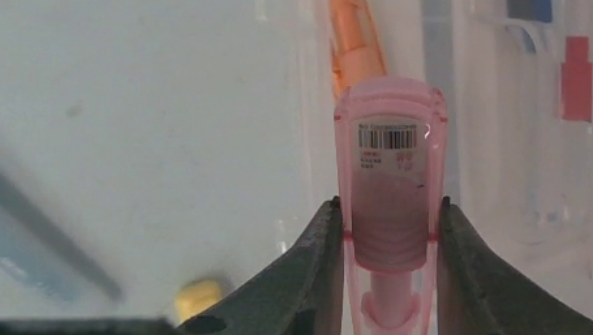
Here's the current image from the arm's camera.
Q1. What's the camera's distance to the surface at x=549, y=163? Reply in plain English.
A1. I'd say 21.1 centimeters.

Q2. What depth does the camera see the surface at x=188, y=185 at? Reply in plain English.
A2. Maybe 31.4 centimeters.

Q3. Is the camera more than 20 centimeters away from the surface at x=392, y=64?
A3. Yes.

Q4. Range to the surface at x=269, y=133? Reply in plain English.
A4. It's about 32.5 centimeters away.

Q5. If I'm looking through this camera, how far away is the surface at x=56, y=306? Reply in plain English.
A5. Around 29.7 centimeters.

